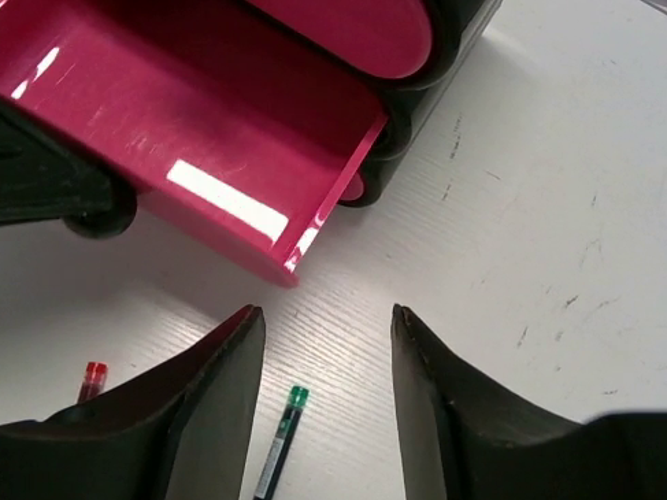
pixel (41,158) observed depth: 198 mm
range to pixel (458,302): 329 mm
est. distance pixel (2,67) to pixel (41,158): 81 mm
range pixel (267,197) to pixel (458,302): 141 mm
pixel (534,158) distance to camera: 376 mm
estimated depth of pixel (359,171): 282 mm
